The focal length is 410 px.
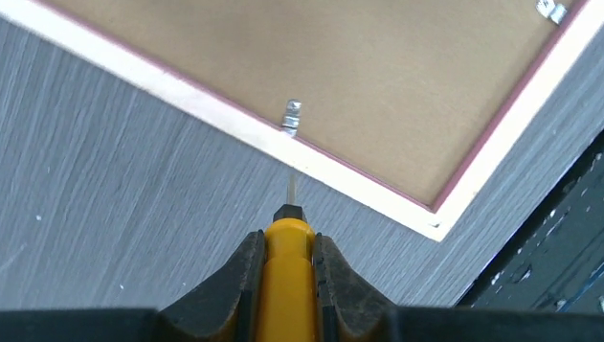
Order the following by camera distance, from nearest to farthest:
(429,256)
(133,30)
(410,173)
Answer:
(133,30) < (410,173) < (429,256)

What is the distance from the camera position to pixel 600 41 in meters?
0.247

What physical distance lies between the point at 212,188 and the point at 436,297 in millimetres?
179

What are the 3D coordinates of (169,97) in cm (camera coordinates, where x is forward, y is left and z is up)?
(23.6, 7.5, 4.2)

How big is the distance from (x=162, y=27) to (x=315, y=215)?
0.483ft

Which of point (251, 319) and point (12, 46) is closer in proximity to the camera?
point (251, 319)

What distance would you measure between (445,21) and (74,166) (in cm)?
24.2

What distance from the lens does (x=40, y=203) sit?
272mm

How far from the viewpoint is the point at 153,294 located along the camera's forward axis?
29.5cm

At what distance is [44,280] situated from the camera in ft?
0.953

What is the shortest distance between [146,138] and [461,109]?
19.4 centimetres

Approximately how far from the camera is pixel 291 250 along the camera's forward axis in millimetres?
122

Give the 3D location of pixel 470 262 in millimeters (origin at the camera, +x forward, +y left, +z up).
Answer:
(291, -119, -65)

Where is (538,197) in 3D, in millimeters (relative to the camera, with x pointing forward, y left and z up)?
(277, -158, -18)

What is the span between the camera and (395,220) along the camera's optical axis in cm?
28.0

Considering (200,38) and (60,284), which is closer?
(200,38)

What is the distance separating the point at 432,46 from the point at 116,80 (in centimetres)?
18.6

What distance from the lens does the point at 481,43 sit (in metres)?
0.237

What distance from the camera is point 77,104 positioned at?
25.3cm

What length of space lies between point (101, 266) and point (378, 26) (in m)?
0.243

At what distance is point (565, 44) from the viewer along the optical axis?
0.753 feet

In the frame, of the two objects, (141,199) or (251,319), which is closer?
(251,319)

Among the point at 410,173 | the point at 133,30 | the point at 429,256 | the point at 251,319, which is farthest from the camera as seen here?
the point at 429,256
